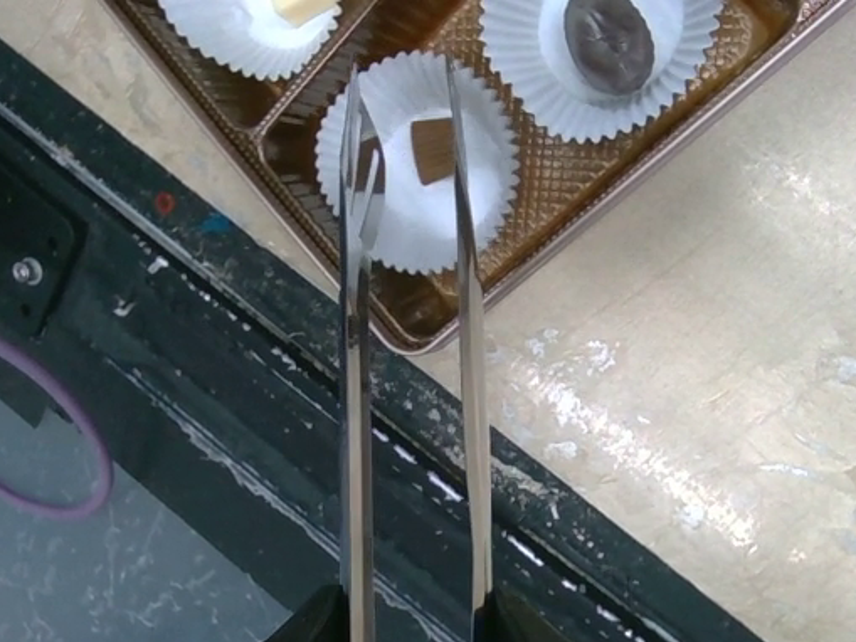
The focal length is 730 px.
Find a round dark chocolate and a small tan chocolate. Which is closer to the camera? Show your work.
Round dark chocolate: at (607, 32), depth ≈ 23.3 cm
Small tan chocolate: at (434, 147), depth ≈ 26.5 cm
Comparison: 23.3 < 26.5
Closer to the camera: round dark chocolate
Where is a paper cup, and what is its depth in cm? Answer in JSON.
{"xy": [587, 116], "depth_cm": 24.1}
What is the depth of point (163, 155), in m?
0.325
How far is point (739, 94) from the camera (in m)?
0.202
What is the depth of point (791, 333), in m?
0.264
